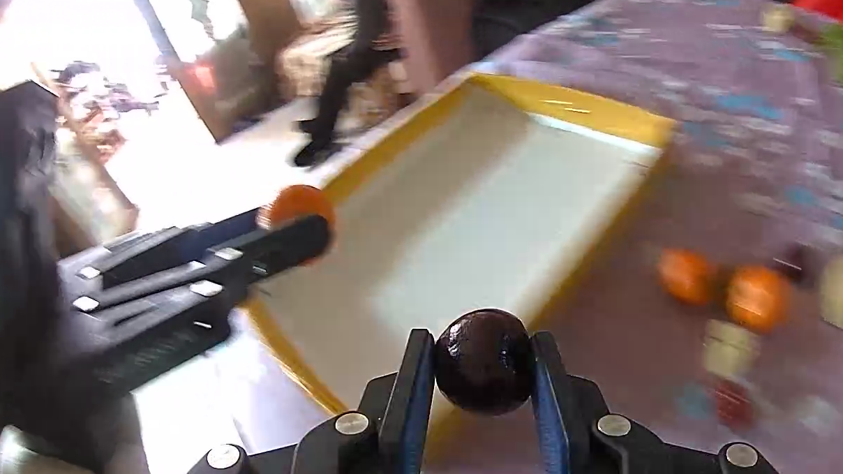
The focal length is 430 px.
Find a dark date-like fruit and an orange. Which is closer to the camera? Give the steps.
Dark date-like fruit: pixel (484, 355), depth ~ 10.7 cm
Orange: pixel (756, 290), depth ~ 20.6 cm
Compare the depths: 10.7 < 20.6
Closer: dark date-like fruit
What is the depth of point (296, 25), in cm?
273.7
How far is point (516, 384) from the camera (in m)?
0.106
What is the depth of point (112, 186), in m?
2.049
